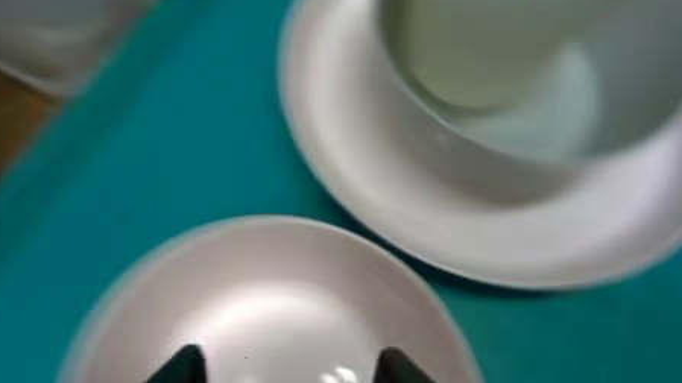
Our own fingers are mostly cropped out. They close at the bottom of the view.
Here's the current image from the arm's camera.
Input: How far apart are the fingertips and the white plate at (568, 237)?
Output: 0.147 m
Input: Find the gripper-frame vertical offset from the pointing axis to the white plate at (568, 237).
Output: 0.024 m down
